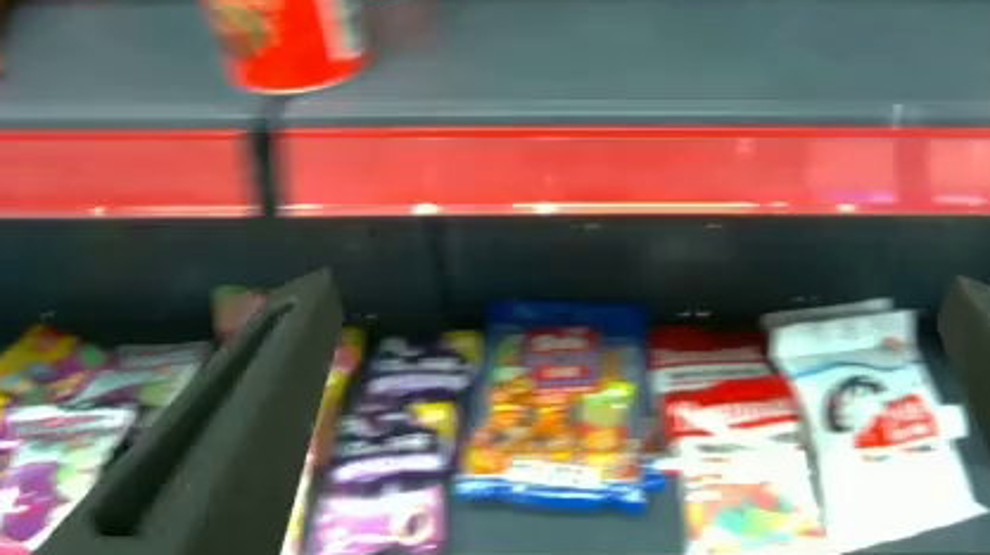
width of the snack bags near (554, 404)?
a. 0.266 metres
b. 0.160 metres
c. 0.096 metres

b

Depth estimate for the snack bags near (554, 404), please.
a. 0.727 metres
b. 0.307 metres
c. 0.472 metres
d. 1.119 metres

a

